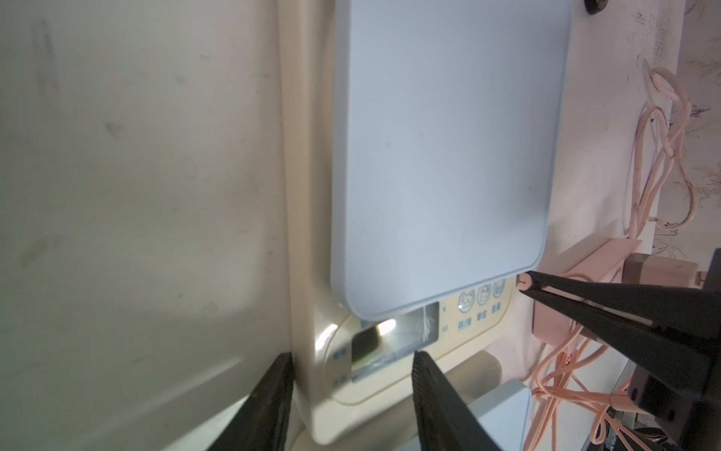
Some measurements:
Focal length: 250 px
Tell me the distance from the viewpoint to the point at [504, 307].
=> 147 millimetres
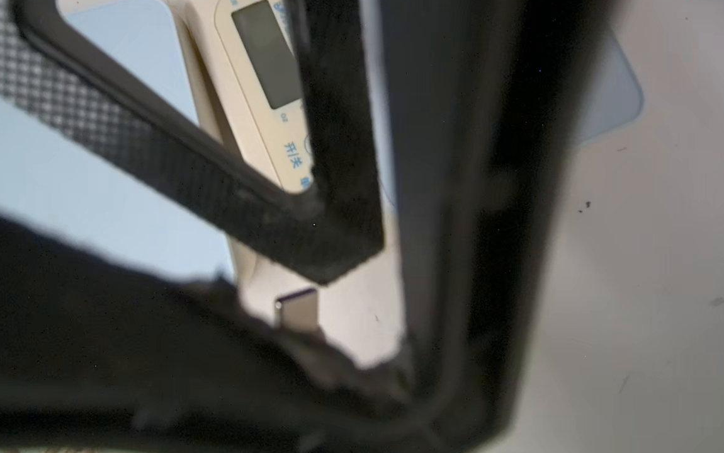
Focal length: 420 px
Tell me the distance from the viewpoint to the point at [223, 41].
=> 172 millimetres
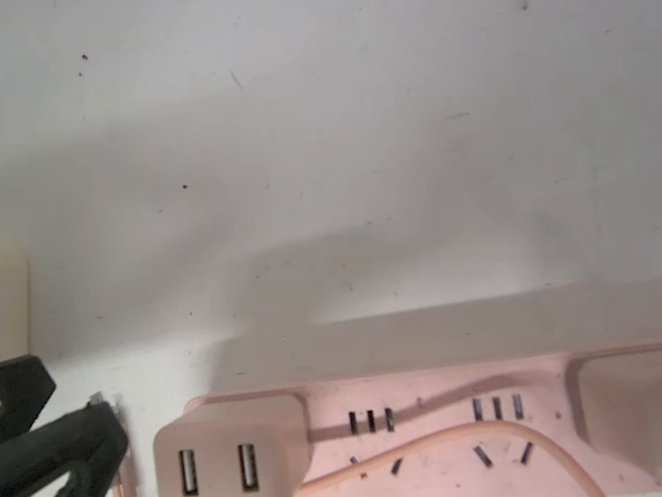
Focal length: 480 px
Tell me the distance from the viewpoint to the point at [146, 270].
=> 213 millimetres
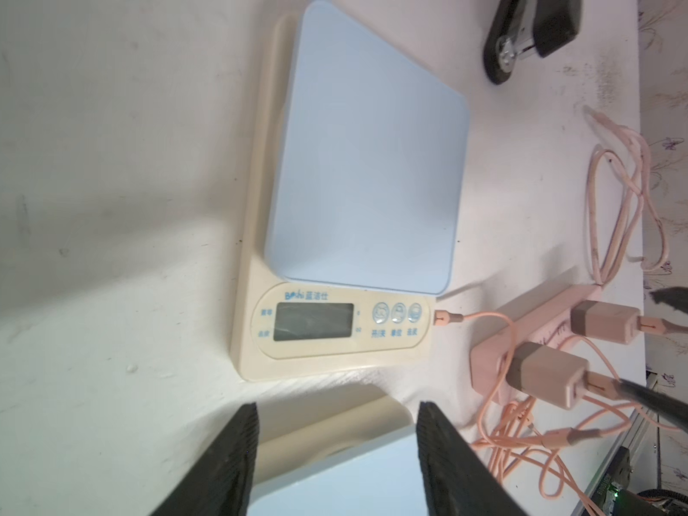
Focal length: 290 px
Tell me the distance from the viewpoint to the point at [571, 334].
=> 309 millimetres
